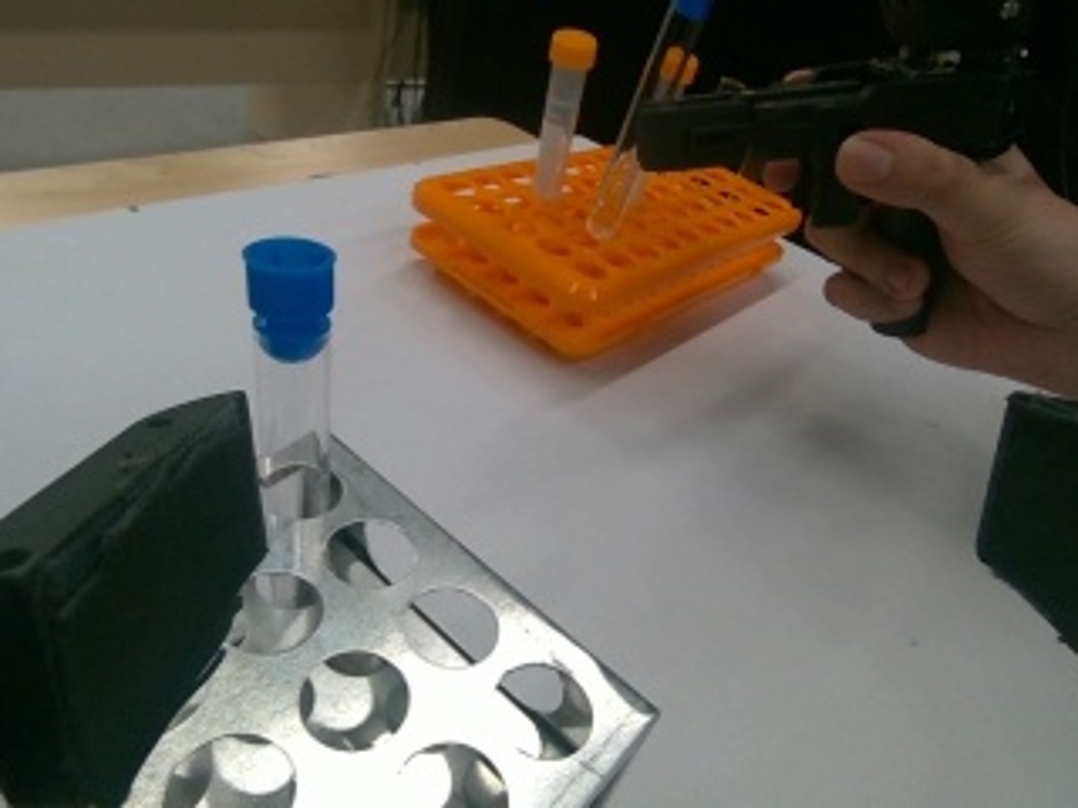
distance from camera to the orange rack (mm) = 326
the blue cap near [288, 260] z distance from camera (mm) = 133
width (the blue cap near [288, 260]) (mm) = 14
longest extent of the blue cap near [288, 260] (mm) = 23
